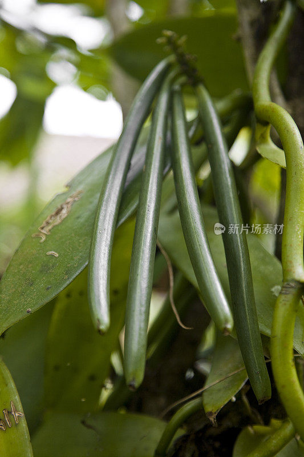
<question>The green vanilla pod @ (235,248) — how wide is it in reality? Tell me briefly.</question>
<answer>1.0 centimetres, roughly.</answer>
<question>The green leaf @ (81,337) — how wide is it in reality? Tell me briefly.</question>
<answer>4.3 centimetres, roughly.</answer>
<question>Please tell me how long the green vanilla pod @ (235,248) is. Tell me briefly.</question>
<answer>Somewhere around 15.8 centimetres.</answer>
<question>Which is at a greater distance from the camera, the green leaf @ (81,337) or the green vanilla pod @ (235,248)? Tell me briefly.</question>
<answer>The green leaf is further away.</answer>
